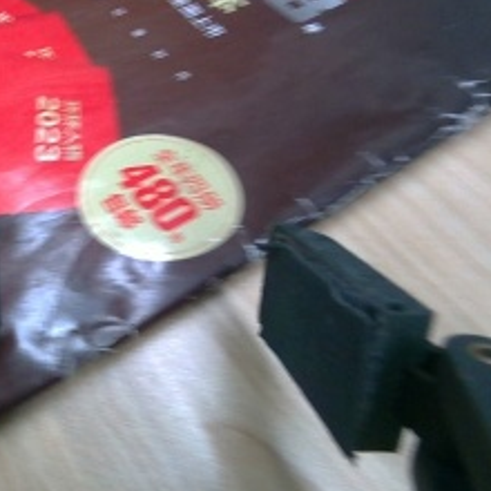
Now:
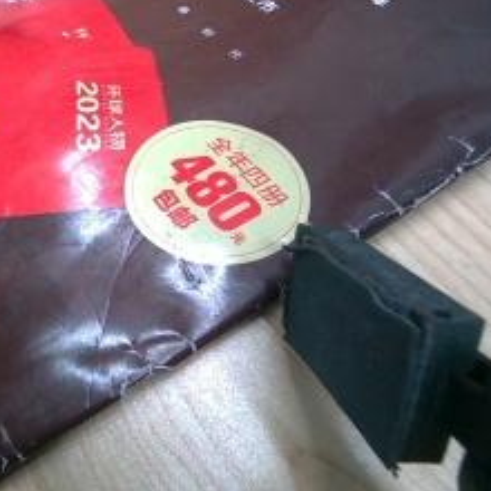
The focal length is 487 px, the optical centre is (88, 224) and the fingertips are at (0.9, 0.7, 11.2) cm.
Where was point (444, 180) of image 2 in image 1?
[358, 190]
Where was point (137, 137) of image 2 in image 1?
[92, 148]
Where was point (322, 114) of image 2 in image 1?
[257, 130]
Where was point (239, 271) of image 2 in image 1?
[176, 266]
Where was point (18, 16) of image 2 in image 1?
out of view
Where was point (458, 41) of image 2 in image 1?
[377, 68]
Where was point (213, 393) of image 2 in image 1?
[149, 375]
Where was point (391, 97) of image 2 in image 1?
[317, 116]
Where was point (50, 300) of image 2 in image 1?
[6, 289]
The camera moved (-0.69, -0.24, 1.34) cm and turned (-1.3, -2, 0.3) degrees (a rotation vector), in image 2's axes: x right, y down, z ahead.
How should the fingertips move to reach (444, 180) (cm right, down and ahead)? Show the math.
In image 1: (358, 190)
Lens distortion: small
With the camera's turn undone = (358, 190) rotated by (1.3, 2, -0.3) degrees = (381, 177)
Shift in x = 381 - 444 = -63 px
Pixels from centre = 381 - 88 = 293 px
Depth = (focal length × move right - pixels from centre × move ahead) / shift = (487 × (-0.69) - 293 × 1.34) / (-63) = (-336.03 - 392.62) / (-63) = -728.65 / (-63) = 11.6 cm
Right of the camera = (x - centre x) × depth / focal length = (444 - 88) × 11.6 / 487 = 8.5 cm
Down from the camera = (y - centre y) × depth / focal length = (180 - 224) × 11.6 / 487 = -1.0 cm
From the fingertips = (right, down, depth) - fingertips = (8.5, -1.0, 11.6) - (0.9, 0.7, 11.2) = (7.6, -1.7, 0.4) cm
Would closing now pinch that exact spot? no
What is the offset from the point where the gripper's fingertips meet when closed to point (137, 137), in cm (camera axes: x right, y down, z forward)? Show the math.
In image 1: (92, 148)
Lens distortion: small
With the camera's turn undone = (92, 148) rotated by (1.3, 2, -0.3) degrees = (109, 137)
Shift in x = 109 - 137 = -28 px
Pixels from centre = 109 - 88 = 21 px
Depth = (focal length × move right - pixels from centre × move ahead) / shift = (487 × (-0.69) - 21 × 1.34) / (-28) = (-336.03 - 28.14) / (-28) = -364.17 / (-28) = 13.0 cm
Right of the camera = (x - centre x) × depth / focal length = (137 - 88) × 13.0 / 487 = 1.3 cm
Down from the camera = (y - centre y) × depth / focal length = (137 - 224) × 13.0 / 487 = -2.3 cm
From the fingertips = (right, down, depth) - fingertips = (1.3, -2.3, 13.0) - (0.9, 0.7, 11.2) = (0.4, -3.0, 1.8) cm
Would closing now pinch that exact spot? no
